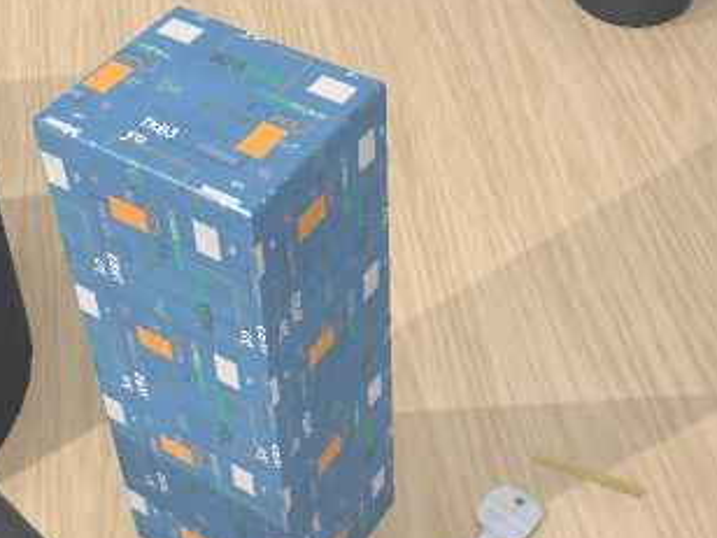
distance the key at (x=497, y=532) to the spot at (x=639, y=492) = 57 millimeters.
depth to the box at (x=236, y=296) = 356 millimeters.
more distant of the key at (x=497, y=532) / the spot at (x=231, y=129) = The key at (x=497, y=532).
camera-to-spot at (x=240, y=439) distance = 406 millimeters.
